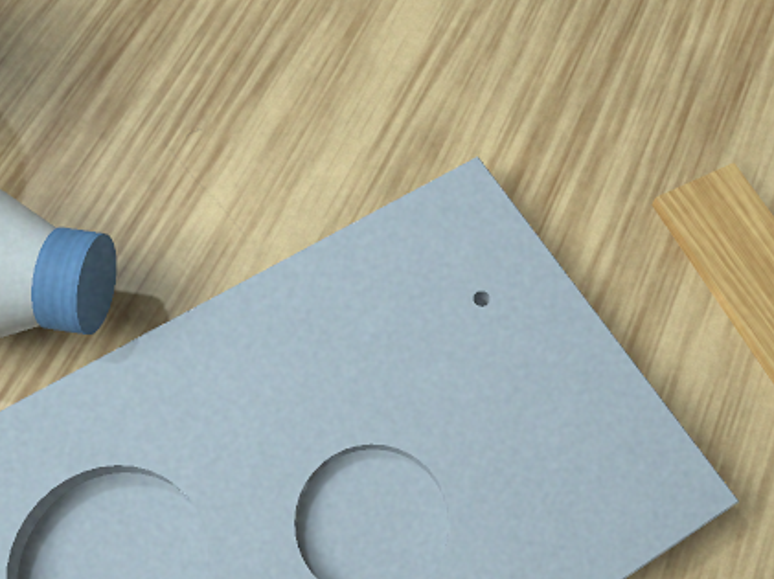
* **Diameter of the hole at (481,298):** 0.5 centimetres
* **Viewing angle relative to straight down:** 24 degrees
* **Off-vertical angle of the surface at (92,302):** 0 degrees
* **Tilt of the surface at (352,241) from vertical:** 90 degrees
